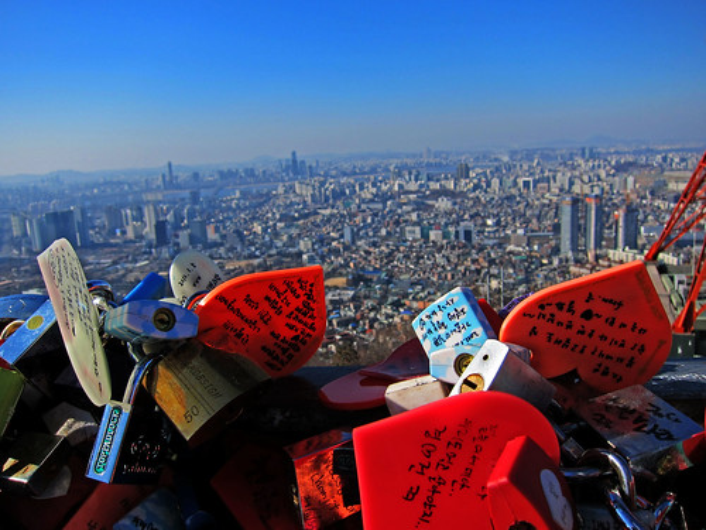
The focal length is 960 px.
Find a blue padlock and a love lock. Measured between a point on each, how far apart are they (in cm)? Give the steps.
Blue padlock: at (150, 321), depth ≈ 47.4 cm
Love lock: at (127, 441), depth ≈ 47.2 cm
Gap in the image plane ≈ 6.0 cm
Depth gap = 47.4 - 47.2 = 0.2 cm
Distance = sqrt(gap in the image plane^2 + depth gap^2) = sqrt(6.0^2 + 0.2^2) = 6.0 cm
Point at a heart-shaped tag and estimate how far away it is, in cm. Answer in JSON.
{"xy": [76, 318], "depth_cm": 48.1}
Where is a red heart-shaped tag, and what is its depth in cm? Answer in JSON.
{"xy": [595, 328], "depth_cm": 48.3}
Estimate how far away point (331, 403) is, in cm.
52.0
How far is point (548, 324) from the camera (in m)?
0.48
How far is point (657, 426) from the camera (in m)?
0.47
